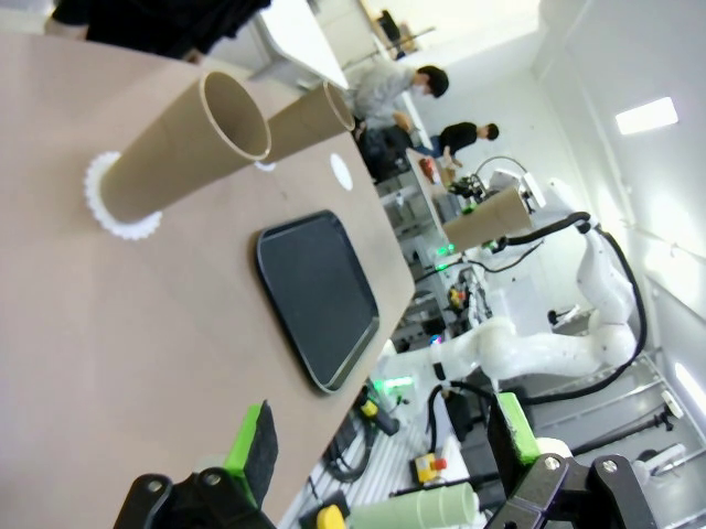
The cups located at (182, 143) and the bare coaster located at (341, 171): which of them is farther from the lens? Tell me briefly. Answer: It would be the bare coaster.
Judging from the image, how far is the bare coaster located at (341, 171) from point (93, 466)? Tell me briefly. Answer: 86.1 centimetres or so.
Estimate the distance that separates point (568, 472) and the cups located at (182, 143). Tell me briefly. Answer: It comes to 30.8 centimetres.
